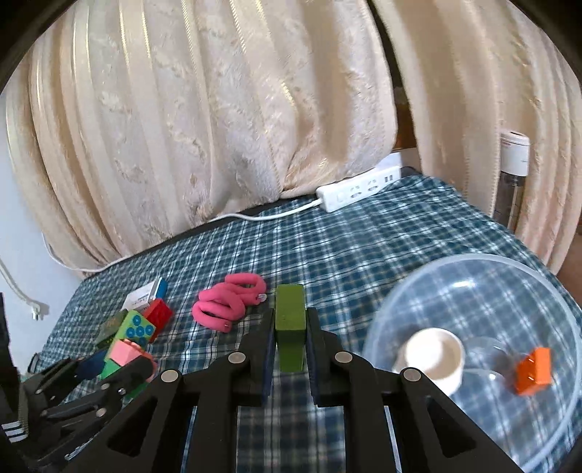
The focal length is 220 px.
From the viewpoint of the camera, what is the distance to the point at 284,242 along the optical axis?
37.0 cm

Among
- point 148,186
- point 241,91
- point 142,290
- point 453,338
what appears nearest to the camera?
point 453,338

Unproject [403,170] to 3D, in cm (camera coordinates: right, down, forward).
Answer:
(27.6, -21.3, 48.0)

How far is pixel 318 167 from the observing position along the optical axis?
1.441 ft

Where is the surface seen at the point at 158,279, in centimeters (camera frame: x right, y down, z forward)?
(-24.7, 4.3, 35.8)

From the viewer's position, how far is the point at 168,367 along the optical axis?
0.731 feet

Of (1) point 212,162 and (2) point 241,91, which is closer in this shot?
(2) point 241,91

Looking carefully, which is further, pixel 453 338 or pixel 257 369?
pixel 453 338

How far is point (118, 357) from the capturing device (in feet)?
0.409

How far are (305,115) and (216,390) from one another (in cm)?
47.6

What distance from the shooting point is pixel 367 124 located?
0.309 meters

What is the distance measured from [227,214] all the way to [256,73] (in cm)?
33.5

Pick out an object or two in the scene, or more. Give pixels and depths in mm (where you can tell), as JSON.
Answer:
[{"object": "clear plastic bowl", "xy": [538, 276]}, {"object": "white cup", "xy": [432, 355], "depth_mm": 138}, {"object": "small orange brick", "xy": [534, 370]}, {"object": "slim green block", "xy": [288, 320], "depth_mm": 108}, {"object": "blue checked cloth", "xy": [363, 247], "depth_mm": 299}]

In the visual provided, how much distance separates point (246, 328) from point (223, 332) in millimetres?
31

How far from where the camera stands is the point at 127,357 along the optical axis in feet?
0.406

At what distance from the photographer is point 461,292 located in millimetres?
191

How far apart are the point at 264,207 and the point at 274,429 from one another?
0.442 metres

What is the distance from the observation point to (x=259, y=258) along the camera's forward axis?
1.167 ft
